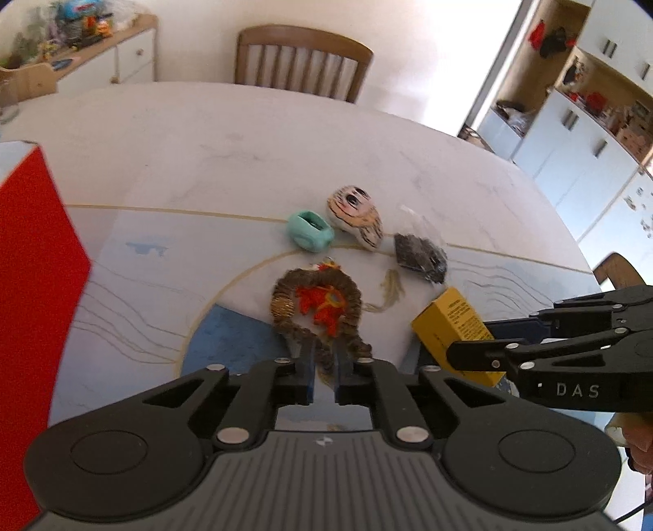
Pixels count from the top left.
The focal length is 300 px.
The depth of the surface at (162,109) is 12.8 inches.
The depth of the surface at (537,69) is 73.1 inches.
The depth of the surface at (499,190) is 15.9 inches.
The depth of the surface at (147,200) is 9.0 inches.
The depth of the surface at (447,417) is 2.7 inches.
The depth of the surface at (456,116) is 44.0 inches.
